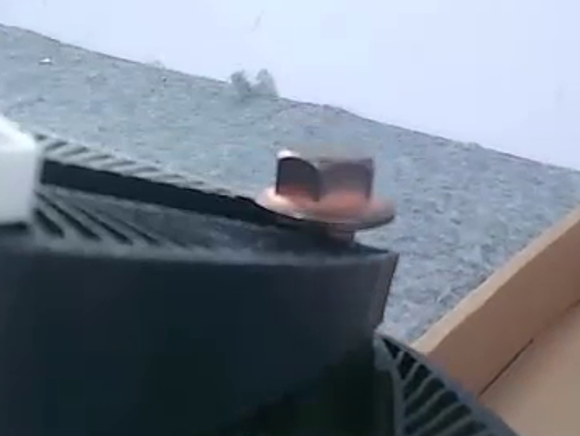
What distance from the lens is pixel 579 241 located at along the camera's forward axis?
277mm

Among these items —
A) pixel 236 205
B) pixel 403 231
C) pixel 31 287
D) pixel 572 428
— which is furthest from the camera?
pixel 403 231

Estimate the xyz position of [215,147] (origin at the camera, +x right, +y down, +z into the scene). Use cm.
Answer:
(-4.5, -4.3, 44.5)

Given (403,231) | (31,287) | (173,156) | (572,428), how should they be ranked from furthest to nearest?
(173,156), (403,231), (572,428), (31,287)

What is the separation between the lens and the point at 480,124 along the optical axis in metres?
0.45

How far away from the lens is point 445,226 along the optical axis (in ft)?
1.17

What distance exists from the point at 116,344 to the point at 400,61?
42.1 centimetres

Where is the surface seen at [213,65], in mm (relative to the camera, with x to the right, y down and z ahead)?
(-57, -114, 554)

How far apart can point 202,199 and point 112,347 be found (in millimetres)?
39

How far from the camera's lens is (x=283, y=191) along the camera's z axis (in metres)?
0.10

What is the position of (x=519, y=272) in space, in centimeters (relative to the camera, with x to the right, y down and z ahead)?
(7.8, 1.9, 24.3)

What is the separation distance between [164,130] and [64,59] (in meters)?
0.18

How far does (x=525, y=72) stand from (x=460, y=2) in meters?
0.06

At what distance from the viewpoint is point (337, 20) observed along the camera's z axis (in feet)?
1.57

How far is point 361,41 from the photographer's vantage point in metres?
0.47

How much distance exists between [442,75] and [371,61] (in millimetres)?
51

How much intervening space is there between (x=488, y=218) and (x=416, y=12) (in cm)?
15.1

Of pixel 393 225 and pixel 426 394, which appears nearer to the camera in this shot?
pixel 426 394

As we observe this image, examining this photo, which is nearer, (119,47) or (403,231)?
(403,231)

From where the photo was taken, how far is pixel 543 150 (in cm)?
42.9

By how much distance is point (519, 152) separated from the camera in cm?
43.9

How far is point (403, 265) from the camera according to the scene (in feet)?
1.06

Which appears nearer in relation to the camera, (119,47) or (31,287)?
(31,287)
